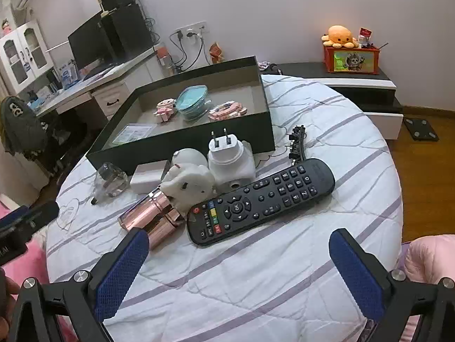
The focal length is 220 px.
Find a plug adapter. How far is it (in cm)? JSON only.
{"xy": [229, 160], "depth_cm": 21.5}
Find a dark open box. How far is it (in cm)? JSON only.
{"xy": [185, 142], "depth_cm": 25.9}
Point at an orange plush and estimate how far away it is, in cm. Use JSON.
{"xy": [341, 35], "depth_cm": 91.6}
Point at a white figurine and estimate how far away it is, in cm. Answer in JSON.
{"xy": [189, 179], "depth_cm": 20.5}
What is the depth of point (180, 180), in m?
0.205
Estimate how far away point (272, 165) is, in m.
0.250
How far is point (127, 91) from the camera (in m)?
1.070
